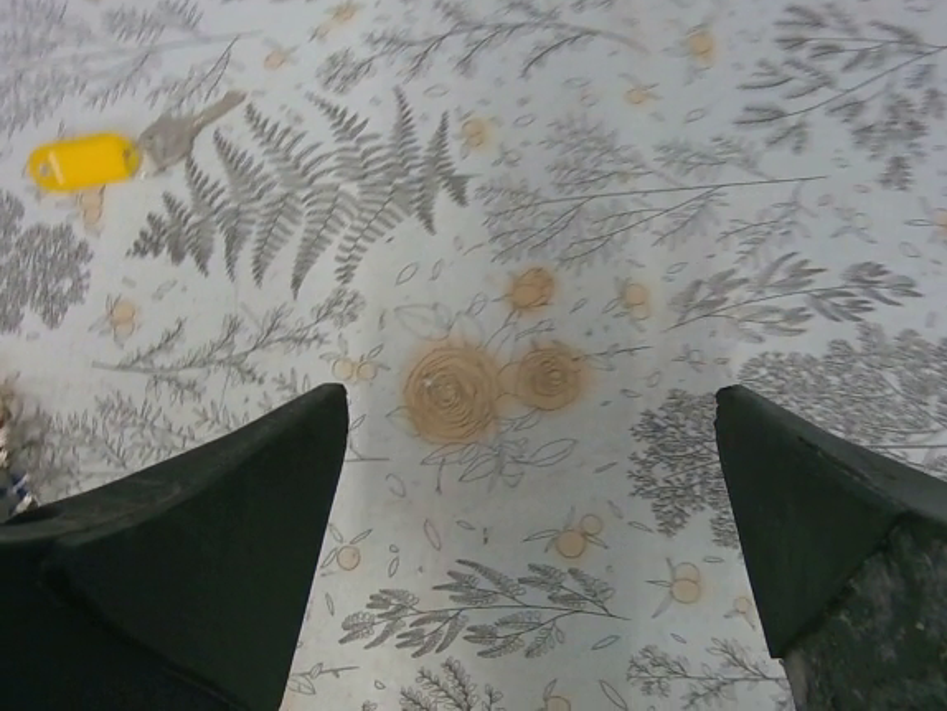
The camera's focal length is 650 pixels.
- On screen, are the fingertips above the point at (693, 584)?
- yes
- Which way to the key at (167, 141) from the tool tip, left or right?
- left
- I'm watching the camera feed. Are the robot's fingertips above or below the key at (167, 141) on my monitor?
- below
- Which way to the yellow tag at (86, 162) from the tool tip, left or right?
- left
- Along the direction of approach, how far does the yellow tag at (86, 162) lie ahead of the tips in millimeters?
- 161 millimeters
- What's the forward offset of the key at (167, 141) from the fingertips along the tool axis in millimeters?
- 178 millimeters
